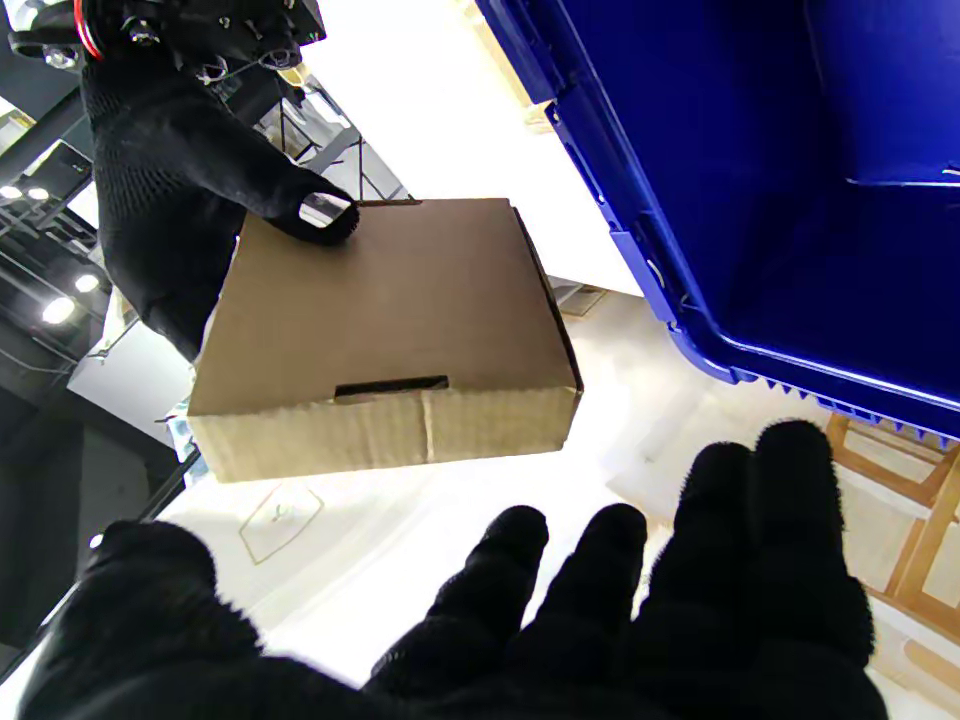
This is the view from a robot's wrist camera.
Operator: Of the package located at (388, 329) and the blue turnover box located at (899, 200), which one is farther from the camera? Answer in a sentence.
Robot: Looking at the blue turnover box located at (899, 200) and the package located at (388, 329), the one further back is the blue turnover box.
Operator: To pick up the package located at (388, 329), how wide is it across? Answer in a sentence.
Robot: The span of the package located at (388, 329) from edge to edge is 4.1 in.
